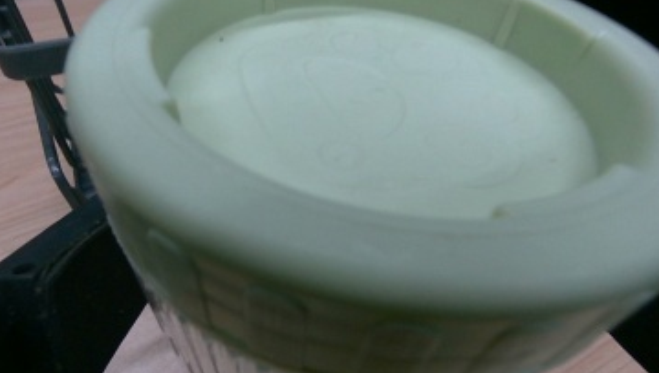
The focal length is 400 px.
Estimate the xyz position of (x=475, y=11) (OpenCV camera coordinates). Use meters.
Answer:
(0.025, -0.030, 0.069)

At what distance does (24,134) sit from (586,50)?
10.95 inches

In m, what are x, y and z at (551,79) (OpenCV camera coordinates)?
(0.038, -0.018, 0.068)

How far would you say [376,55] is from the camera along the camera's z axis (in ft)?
0.212

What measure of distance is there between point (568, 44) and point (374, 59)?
0.030 m

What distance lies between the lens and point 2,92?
0.258 m

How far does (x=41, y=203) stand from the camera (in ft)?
0.647

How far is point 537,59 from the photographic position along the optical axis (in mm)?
68

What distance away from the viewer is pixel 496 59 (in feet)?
0.218

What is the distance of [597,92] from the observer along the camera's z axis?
56 millimetres

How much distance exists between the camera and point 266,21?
0.221 ft

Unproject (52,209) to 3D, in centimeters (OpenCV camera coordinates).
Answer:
(-13.9, 1.1, 19.6)

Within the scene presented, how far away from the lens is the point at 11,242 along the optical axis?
0.591 feet

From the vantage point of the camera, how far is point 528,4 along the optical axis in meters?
0.069
